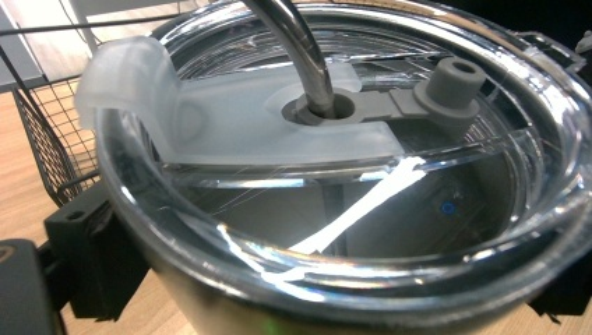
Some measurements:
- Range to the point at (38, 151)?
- roughly 20.5 cm
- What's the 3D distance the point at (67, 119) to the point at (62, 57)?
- roughly 184.5 cm
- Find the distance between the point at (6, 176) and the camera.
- roughly 28.8 cm
